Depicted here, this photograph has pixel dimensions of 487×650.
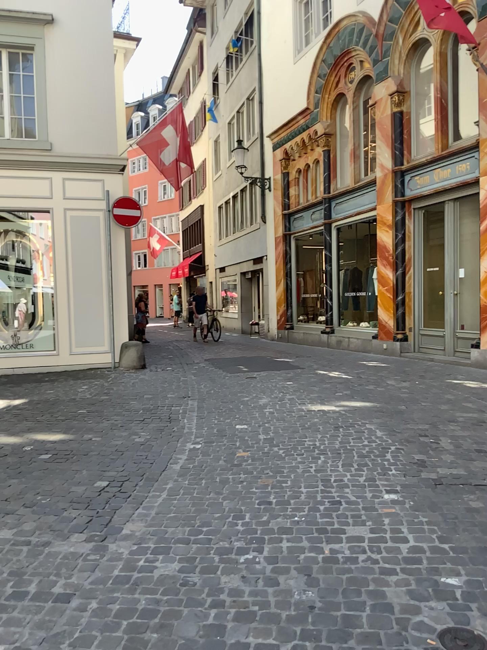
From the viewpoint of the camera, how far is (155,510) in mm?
3383

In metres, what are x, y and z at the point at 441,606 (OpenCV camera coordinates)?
(0.82, 1.18, 2.25)

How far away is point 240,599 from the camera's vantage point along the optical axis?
2340mm

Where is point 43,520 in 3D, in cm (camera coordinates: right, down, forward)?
(-121, 119, 326)

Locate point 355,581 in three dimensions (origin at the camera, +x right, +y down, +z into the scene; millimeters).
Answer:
(501, 1170, 2447)

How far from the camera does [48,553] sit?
2.83 meters

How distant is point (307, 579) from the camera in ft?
8.14

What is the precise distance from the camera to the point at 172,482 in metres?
3.89

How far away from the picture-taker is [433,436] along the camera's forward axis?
15.3ft

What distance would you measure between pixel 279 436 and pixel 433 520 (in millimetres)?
1977

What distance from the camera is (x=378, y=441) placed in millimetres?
4586

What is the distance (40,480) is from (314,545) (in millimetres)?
2188

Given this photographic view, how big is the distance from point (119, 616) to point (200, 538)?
741 mm

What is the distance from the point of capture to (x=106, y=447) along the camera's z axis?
4719 mm

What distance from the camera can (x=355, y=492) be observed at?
350cm
